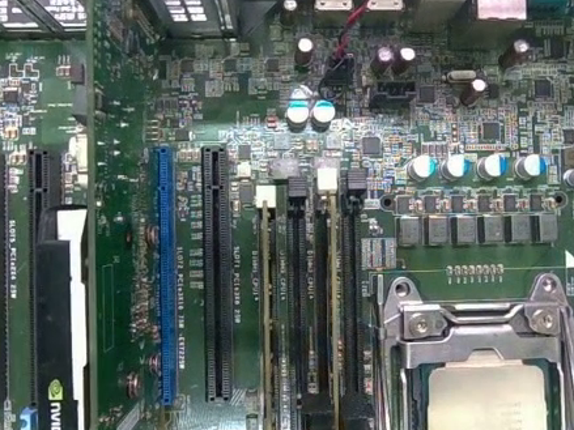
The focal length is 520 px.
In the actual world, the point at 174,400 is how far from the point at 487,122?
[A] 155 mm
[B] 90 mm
[A] 155 mm
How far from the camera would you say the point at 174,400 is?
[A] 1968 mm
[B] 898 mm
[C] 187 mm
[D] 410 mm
[C] 187 mm
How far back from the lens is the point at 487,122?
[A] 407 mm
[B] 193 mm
[B] 193 mm
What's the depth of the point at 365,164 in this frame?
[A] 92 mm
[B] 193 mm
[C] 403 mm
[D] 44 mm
[B] 193 mm
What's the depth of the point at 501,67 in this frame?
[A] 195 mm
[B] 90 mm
[A] 195 mm
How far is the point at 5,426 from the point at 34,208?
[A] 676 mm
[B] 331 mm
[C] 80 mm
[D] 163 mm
[C] 80 mm
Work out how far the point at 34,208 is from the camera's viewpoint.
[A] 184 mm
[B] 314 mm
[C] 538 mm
[A] 184 mm
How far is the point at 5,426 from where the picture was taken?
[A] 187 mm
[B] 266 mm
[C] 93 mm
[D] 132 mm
[A] 187 mm
